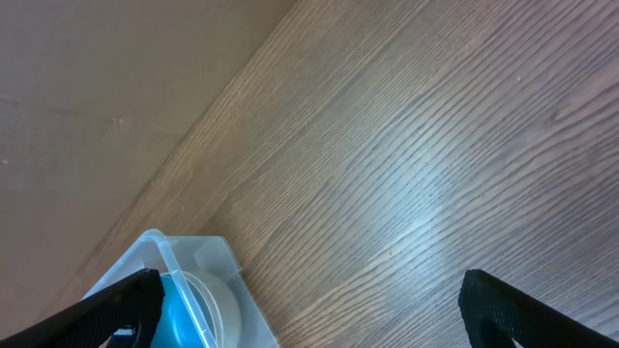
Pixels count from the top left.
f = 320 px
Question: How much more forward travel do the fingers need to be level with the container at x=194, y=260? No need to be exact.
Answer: approx. 31 cm

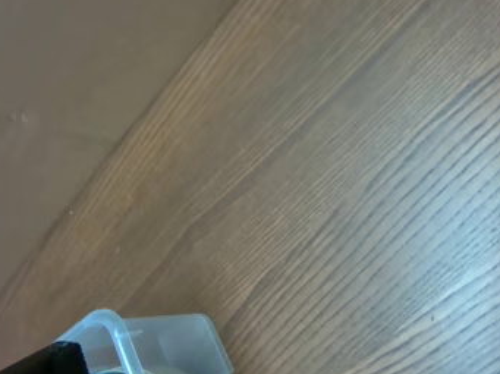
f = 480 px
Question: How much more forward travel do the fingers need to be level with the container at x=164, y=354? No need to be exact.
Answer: approx. 29 cm

